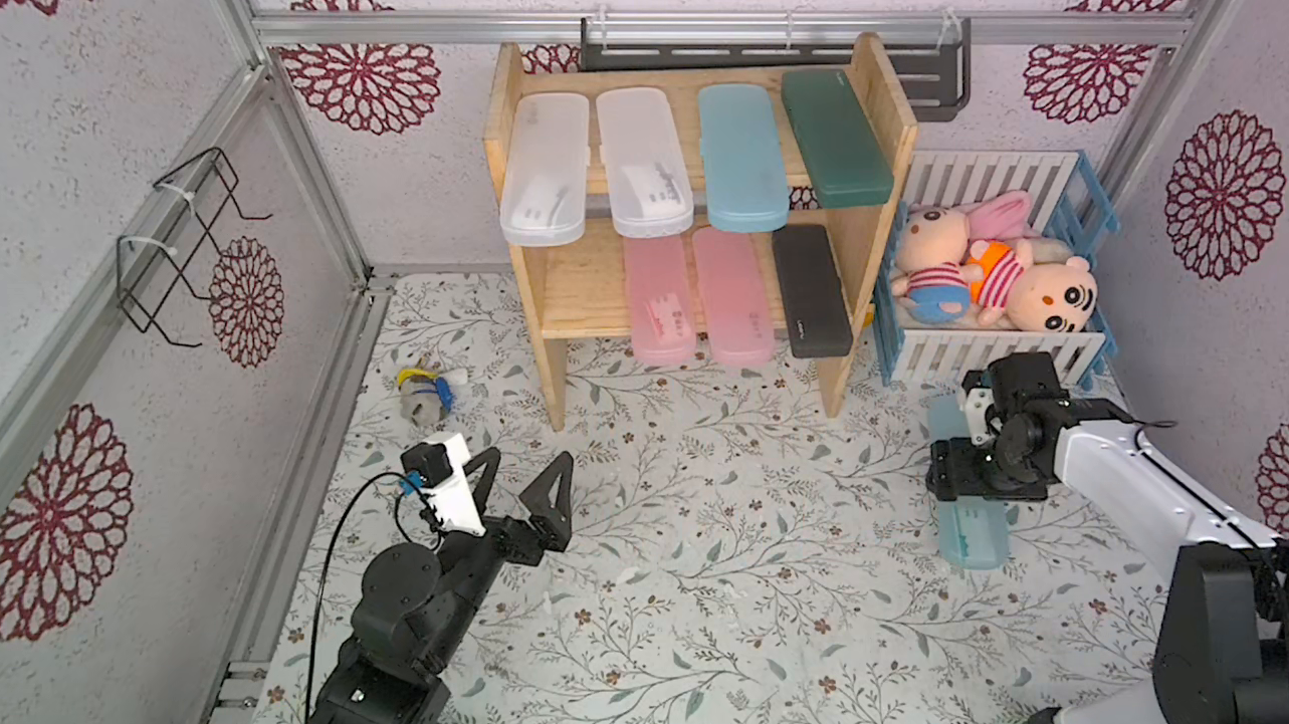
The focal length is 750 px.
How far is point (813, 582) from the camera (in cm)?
90.4
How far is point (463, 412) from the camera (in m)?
1.064
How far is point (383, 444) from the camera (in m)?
1.029
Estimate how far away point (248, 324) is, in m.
0.977
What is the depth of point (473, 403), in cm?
107.6
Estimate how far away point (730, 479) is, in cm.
99.5
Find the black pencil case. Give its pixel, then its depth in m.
(815, 302), 0.896 m
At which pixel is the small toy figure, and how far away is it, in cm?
(425, 399), 101.6 cm
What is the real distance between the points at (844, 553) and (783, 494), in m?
0.108
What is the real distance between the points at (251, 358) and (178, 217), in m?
0.256
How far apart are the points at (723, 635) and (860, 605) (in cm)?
16.7
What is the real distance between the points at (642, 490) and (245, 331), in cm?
55.7
